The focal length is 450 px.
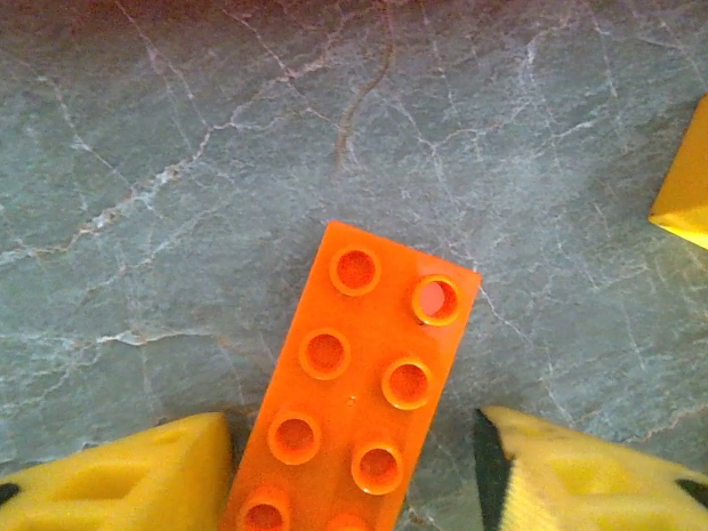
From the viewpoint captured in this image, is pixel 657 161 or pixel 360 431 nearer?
pixel 360 431

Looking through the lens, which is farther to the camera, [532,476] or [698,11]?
[698,11]

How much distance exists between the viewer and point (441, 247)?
0.10 meters

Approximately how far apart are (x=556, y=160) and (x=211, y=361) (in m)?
0.09

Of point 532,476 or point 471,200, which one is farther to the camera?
point 471,200

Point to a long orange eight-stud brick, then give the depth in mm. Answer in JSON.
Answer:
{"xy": [355, 380], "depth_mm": 78}

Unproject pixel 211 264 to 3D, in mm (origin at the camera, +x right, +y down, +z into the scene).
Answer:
(-30, 0, 95)

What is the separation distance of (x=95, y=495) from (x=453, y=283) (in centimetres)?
6.9

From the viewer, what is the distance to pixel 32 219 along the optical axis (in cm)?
9.3

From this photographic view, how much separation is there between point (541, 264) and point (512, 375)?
0.03 metres

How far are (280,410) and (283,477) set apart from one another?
12mm

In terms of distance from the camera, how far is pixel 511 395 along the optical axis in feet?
0.31

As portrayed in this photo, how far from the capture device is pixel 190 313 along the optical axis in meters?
0.09

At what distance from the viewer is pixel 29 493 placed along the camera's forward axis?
0.203ft

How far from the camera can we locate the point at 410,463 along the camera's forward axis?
0.08m

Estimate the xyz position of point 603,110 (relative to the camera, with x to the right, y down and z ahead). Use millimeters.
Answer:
(55, -34, 99)

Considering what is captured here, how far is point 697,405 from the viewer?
97mm

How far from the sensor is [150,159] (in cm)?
9.5
